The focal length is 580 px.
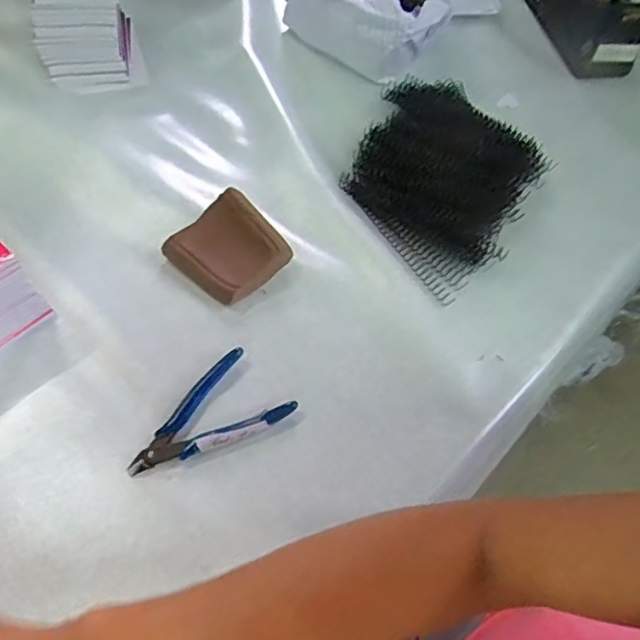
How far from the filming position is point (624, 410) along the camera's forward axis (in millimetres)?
1468

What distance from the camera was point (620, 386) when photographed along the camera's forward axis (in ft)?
4.740

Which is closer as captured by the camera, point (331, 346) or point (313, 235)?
point (331, 346)

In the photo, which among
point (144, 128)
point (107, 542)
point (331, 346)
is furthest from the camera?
point (144, 128)

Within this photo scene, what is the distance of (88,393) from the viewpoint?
0.454 m

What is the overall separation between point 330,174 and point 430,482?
0.338 m

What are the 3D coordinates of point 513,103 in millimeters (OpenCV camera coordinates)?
(241, -269, 708)

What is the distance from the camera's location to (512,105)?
2.322 ft

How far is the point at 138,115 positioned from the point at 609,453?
1.290m

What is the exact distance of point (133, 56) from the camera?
69.0 cm

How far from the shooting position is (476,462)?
449mm

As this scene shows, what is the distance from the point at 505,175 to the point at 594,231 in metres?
0.170

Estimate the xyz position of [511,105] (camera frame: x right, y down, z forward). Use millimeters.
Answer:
(237, -266, 708)

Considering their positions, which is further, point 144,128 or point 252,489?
point 144,128

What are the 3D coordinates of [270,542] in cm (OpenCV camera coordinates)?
(-3.4, 15.3, 41.2)

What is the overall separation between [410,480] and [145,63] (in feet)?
1.833

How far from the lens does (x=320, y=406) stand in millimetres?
467

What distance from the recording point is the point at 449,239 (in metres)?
0.548

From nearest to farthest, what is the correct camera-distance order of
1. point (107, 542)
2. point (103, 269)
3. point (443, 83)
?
point (107, 542) → point (103, 269) → point (443, 83)

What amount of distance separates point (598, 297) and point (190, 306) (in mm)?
391

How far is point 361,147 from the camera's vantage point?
598 millimetres

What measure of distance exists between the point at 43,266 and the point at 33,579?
10.85 inches
